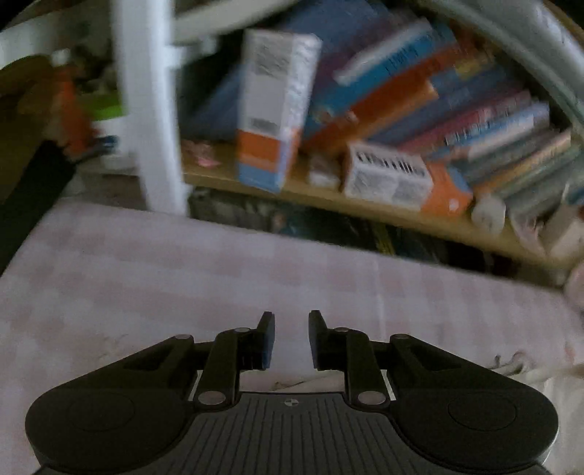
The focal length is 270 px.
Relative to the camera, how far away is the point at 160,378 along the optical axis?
0.06 metres

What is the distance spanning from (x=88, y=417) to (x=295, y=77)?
223 millimetres

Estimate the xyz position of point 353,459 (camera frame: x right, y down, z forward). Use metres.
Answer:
(0.012, 0.040, 0.040)

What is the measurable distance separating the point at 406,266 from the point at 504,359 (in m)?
0.16

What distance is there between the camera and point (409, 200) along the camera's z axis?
26.1cm

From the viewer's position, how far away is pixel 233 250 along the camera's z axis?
25.5 centimetres

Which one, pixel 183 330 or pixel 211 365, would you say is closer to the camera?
pixel 211 365

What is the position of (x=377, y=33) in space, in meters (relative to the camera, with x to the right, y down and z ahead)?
(0.081, -0.207, 0.188)

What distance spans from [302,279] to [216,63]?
25.0 centimetres

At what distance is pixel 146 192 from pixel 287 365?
0.23 m

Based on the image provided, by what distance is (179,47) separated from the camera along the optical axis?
0.563ft

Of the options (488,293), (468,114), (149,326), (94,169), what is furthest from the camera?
(94,169)

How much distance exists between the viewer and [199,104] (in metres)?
0.26

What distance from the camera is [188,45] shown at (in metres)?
0.18

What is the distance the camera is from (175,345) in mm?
84

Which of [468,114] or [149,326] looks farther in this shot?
[468,114]

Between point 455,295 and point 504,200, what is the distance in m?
0.17

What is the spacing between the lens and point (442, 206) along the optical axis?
261 mm

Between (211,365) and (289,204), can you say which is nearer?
(211,365)

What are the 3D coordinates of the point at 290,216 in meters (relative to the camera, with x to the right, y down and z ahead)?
(-0.003, -0.042, 0.330)

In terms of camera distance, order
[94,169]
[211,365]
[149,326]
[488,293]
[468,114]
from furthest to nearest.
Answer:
[94,169] → [488,293] → [468,114] → [149,326] → [211,365]

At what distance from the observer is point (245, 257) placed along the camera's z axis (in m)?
0.25

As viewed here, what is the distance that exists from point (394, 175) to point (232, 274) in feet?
0.59
